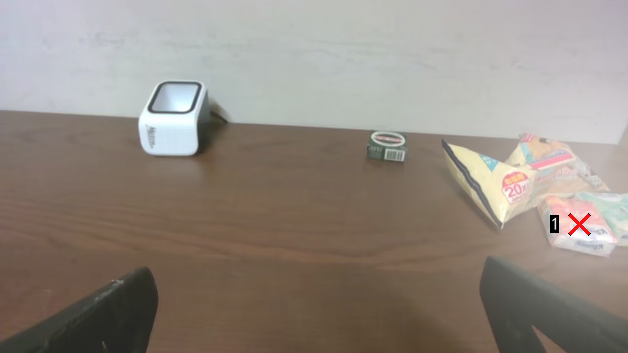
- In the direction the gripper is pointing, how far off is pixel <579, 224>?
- 0.237 m
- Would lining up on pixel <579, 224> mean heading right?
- yes
